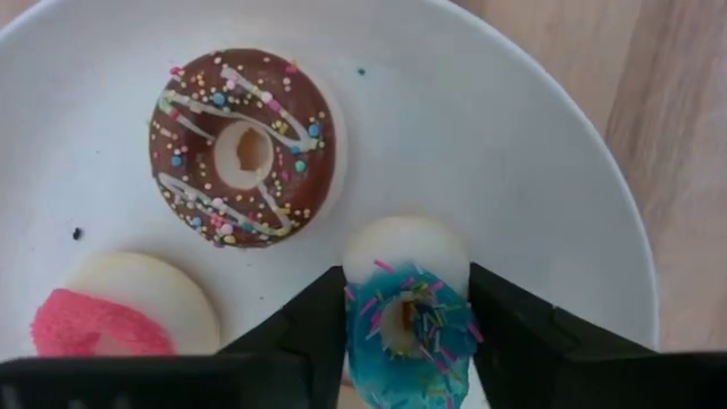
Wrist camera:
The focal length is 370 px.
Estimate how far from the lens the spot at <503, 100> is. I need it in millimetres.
It's 81mm away.
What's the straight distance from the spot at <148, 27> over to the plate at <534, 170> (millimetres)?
Just about 97mm.
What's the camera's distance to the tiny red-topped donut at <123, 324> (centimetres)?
The tiny red-topped donut at <123, 324> sits about 9.4cm away.
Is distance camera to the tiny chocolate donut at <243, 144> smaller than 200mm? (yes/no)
yes
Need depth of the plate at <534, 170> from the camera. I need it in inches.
Estimated at 3.4in.
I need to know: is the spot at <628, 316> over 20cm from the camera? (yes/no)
no
